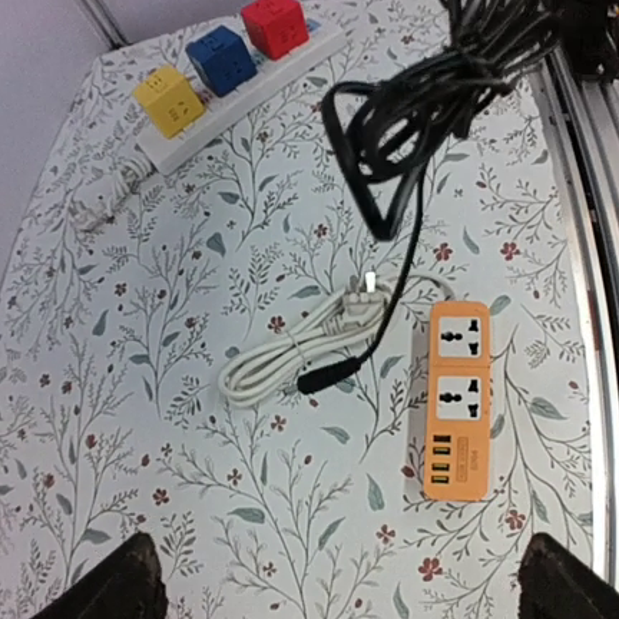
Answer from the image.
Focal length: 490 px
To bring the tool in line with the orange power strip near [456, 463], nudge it right.
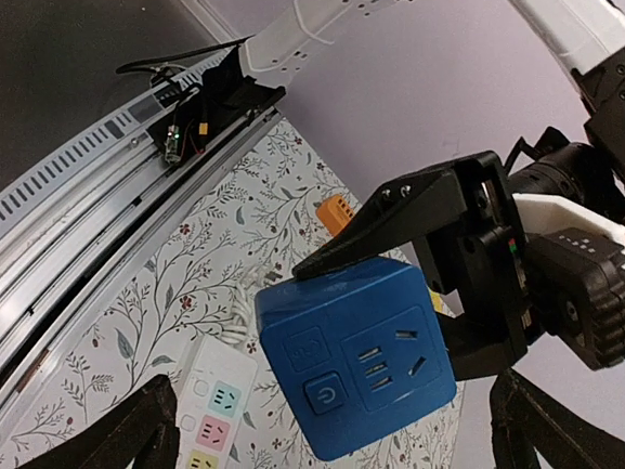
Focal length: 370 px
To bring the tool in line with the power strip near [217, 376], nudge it left.
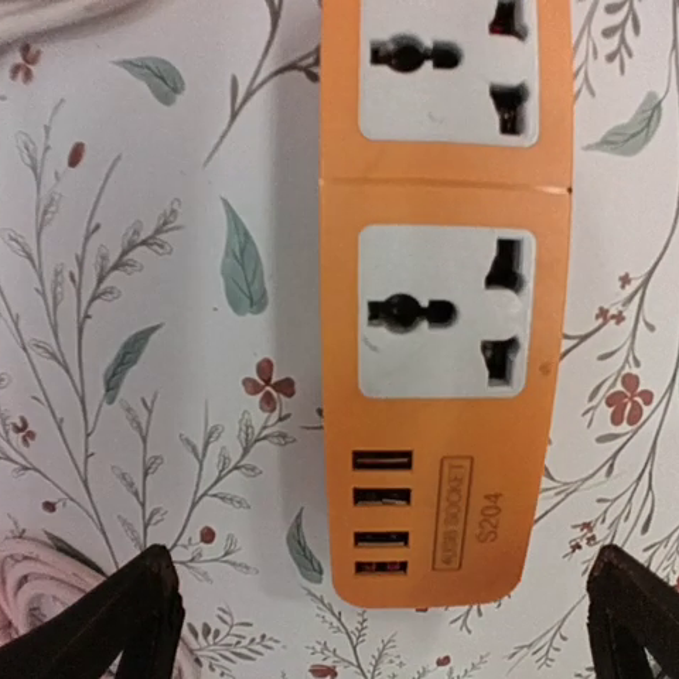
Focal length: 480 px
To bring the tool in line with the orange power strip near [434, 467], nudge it right.
